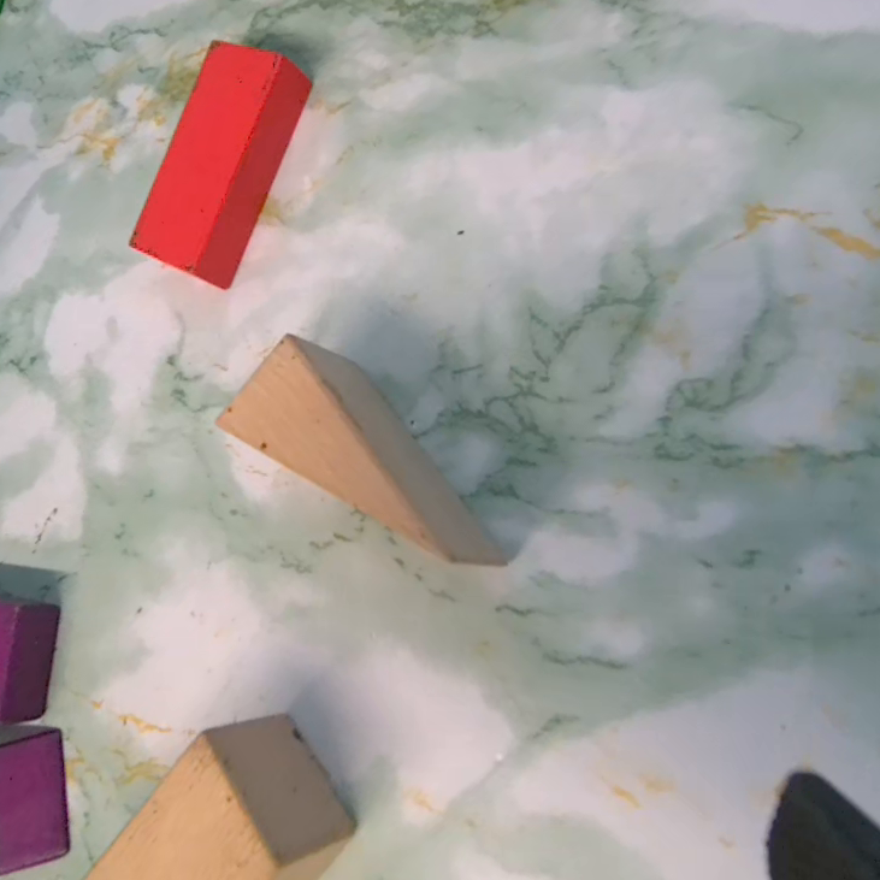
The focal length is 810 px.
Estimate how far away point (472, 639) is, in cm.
16.9
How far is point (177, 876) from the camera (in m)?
0.16
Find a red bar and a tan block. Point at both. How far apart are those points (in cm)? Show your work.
Red bar: pixel (252, 93), depth ≈ 21.5 cm
Tan block: pixel (243, 825), depth ≈ 15.1 cm
Gap across the image ≈ 14.8 cm
Depth gap = 21.5 - 15.1 = 6.4 cm
Straight-line distance = sqrt(gap across the image^2 + depth gap^2) = sqrt(14.8^2 + 6.4^2) = 16.1 cm
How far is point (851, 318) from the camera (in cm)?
14.9
